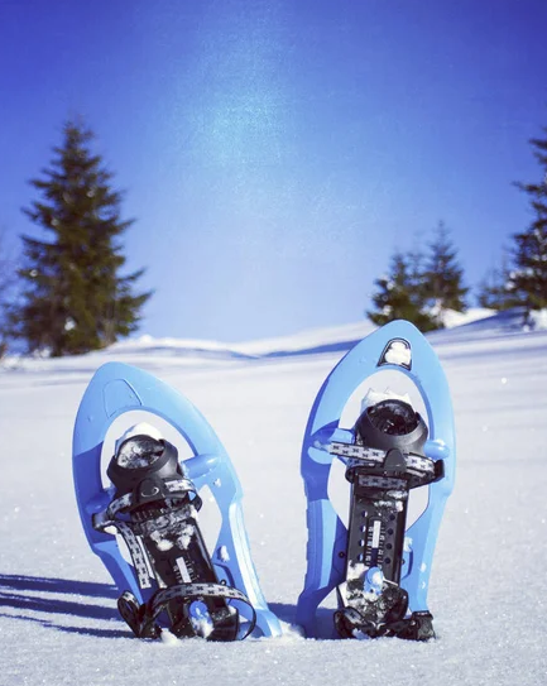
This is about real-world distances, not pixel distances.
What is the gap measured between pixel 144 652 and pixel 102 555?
1.08ft

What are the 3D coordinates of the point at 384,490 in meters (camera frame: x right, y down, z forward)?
(0.24, 0.32, 1.48)

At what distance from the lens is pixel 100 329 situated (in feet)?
58.0

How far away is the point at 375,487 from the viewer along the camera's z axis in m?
1.47

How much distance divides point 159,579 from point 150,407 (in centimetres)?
39

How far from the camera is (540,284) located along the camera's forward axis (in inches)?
665

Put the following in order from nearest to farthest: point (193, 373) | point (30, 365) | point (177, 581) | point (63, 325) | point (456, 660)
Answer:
point (456, 660) → point (177, 581) → point (193, 373) → point (30, 365) → point (63, 325)

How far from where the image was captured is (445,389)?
1.66 m

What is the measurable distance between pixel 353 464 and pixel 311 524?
0.20 metres

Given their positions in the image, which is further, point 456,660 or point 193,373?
point 193,373

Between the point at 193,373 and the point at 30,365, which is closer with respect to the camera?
the point at 193,373

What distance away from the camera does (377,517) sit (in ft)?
4.97

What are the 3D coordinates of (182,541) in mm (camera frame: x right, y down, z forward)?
(-195, 424, 1455)

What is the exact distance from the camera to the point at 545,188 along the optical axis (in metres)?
17.4

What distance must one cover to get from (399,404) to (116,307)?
17058 mm

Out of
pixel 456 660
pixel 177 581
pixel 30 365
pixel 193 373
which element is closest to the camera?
pixel 456 660

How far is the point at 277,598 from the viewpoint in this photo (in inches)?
68.4

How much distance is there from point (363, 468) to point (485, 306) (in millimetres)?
28250

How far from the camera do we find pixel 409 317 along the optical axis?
20600 mm

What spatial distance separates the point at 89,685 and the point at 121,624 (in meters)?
0.44

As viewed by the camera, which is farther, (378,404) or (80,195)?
(80,195)

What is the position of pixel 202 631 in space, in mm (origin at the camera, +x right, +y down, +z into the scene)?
(-144, 586, 1388)

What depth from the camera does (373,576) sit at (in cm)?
148
